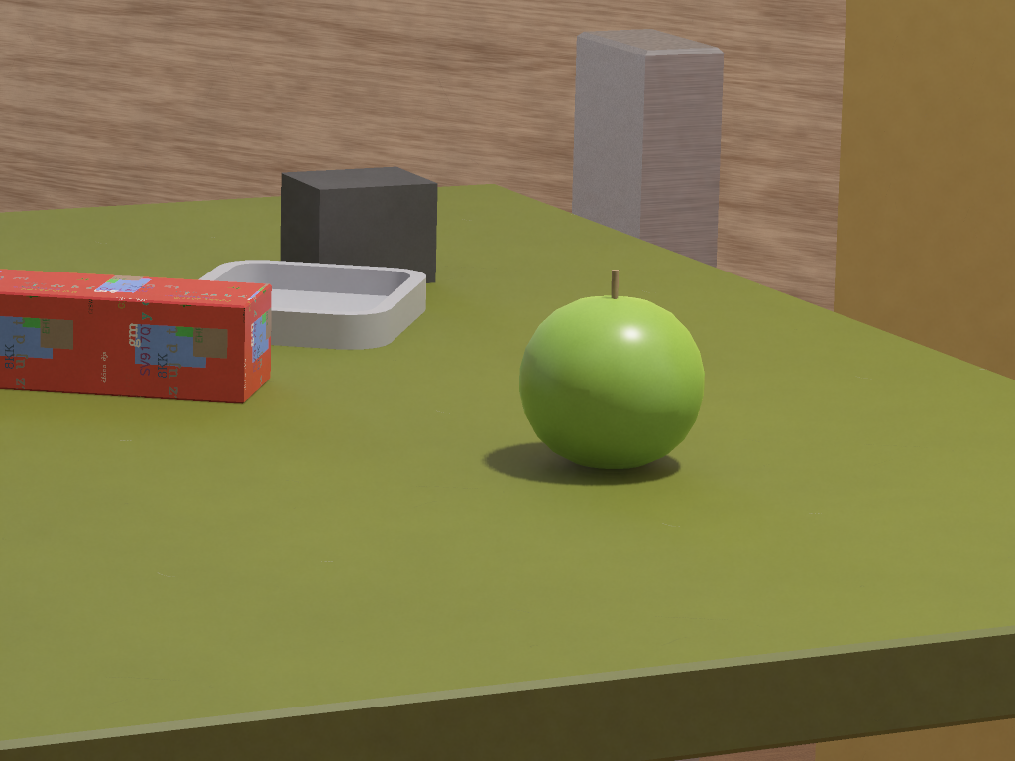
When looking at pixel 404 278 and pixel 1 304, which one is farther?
pixel 404 278

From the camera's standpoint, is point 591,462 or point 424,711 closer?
point 424,711

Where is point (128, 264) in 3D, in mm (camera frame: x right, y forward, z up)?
(-165, 1855, 51)

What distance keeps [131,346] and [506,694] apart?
0.395m

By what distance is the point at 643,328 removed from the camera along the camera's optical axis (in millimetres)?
1479

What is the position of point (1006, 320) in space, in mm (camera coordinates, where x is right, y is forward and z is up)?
(239, 2044, 29)

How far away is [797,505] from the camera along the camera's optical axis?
4.782ft

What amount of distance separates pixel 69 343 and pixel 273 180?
9.793ft

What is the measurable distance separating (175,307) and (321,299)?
19.2 cm

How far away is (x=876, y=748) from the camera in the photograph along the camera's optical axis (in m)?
2.185

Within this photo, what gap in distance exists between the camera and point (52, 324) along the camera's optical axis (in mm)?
1596

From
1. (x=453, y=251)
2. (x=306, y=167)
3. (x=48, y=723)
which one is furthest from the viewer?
(x=306, y=167)

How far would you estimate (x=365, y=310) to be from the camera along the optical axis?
1.752 meters

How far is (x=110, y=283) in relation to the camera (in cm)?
161.7

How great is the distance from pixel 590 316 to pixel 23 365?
24.2 centimetres

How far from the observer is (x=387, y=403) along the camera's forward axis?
5.240 ft

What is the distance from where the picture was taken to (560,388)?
147.7cm
